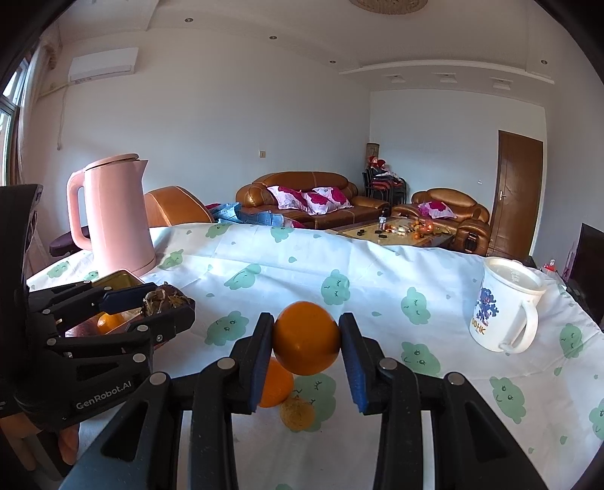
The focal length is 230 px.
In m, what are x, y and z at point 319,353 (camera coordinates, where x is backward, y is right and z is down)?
(-0.101, 0.007, 0.043)

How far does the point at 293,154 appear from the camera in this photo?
309.9 cm

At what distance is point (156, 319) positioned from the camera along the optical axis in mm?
119

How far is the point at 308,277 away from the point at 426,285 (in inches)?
7.18

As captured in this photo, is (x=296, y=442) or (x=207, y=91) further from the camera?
(x=207, y=91)

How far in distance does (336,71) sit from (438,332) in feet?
14.61

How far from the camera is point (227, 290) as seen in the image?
0.34m

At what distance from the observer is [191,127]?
6.682 ft

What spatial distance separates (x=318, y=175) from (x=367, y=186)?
117.3cm

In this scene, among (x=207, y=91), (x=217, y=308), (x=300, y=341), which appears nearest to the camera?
(x=300, y=341)

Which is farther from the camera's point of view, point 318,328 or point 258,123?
point 258,123

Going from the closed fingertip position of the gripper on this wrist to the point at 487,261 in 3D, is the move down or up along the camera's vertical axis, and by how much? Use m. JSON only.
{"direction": "up", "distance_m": 0.034}

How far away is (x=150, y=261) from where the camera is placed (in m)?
0.39

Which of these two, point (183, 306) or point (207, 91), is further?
point (207, 91)

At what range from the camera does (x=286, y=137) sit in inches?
115.28

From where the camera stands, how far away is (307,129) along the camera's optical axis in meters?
3.12

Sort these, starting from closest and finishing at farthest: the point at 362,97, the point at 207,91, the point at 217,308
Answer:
the point at 217,308 → the point at 207,91 → the point at 362,97

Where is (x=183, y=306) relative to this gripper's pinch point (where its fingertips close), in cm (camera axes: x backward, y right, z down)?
(-1.5, -8.6, -0.4)

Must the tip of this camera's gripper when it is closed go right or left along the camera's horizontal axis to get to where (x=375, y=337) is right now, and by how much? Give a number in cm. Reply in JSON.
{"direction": "right", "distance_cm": 7.9}

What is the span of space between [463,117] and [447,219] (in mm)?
2020

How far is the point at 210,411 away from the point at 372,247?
0.35 m

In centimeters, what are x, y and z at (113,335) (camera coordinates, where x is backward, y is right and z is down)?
(-8.9, -10.4, 4.1)

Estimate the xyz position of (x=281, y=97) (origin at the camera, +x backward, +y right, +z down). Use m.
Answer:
(-2.636, -0.326, -2.257)

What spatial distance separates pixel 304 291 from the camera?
333 millimetres

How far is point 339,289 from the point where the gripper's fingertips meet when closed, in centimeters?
21.7

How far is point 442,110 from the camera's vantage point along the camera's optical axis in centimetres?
294.6

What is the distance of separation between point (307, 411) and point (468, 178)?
4.26 meters
